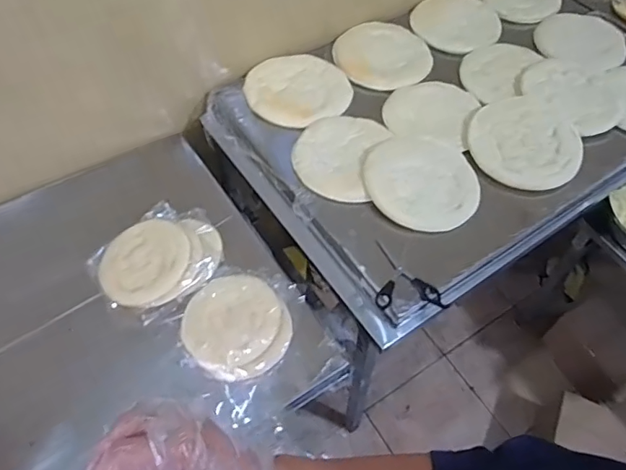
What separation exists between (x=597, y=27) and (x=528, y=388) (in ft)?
3.248

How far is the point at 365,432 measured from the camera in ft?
4.628

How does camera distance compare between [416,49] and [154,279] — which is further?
[416,49]

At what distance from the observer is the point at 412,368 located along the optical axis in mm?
1519

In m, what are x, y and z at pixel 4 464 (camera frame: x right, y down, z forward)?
(-0.438, 0.327, 0.743)

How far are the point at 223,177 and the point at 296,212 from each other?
1.070ft

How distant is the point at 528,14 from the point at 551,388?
1043mm

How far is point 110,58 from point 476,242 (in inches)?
28.36

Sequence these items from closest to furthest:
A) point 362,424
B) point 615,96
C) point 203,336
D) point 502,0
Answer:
1. point 203,336
2. point 615,96
3. point 502,0
4. point 362,424

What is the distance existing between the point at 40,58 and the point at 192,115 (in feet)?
0.947

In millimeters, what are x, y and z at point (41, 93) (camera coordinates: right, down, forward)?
(-453, -236, 869)

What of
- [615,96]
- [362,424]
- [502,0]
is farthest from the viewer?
[362,424]

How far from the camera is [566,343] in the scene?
4.804 feet

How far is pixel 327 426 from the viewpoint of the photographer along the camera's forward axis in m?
1.374

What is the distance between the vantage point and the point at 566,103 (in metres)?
0.991

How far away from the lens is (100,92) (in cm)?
91.9

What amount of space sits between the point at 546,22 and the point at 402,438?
115.0 cm

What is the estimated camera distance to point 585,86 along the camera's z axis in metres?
1.037

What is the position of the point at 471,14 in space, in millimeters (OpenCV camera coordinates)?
(390, -541, 1222)

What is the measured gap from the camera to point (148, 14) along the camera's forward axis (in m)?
0.879

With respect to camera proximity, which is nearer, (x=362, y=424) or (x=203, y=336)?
(x=203, y=336)

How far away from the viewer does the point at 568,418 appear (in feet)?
3.917

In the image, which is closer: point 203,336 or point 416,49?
point 203,336
